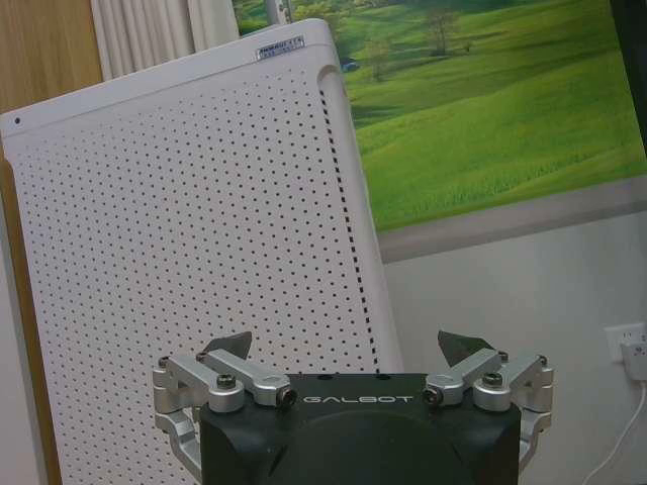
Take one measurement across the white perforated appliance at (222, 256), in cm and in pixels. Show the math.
True span ≈ 54.1 cm
Edges: (33, 296), (372, 225)
Span in the image = √((372 - 33)² + (296 - 225)²) = 346 px
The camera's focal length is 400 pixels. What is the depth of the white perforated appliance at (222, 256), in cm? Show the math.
Distance = focal length × true span / span in the image = 400 × 54.1 / 346 = 62.5 cm
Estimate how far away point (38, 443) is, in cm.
66.0
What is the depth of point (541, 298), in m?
0.975
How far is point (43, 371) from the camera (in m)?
0.682
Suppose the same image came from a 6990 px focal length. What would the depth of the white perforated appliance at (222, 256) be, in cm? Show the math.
Distance = focal length × true span / span in the image = 6990 × 54.1 / 346 = 1092.9 cm
